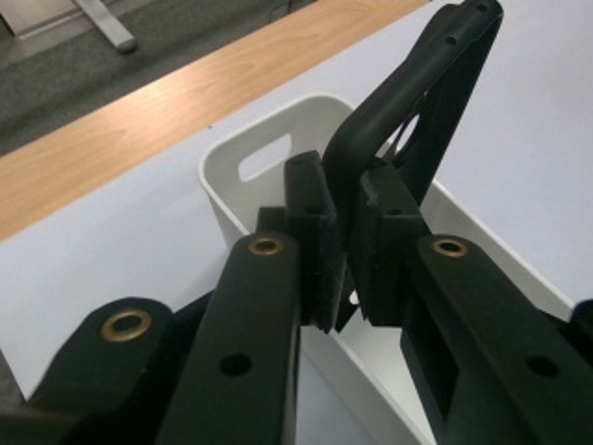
I need to know which of the spot at (558, 84) and the spot at (558, 177) is farther from the camera.
the spot at (558, 84)

quick check: the spot at (25, 266) or the spot at (210, 75) closer to cam?
the spot at (25, 266)

In terms of distance from the camera, does the spot at (210, 112) exceed the spot at (50, 104)?
no

